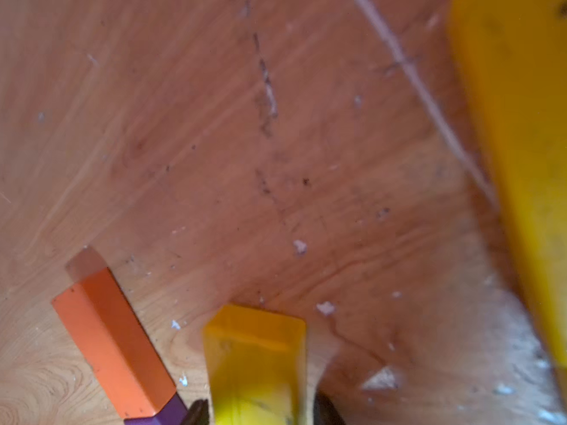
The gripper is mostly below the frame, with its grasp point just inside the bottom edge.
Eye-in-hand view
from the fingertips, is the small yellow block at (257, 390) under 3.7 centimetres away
yes
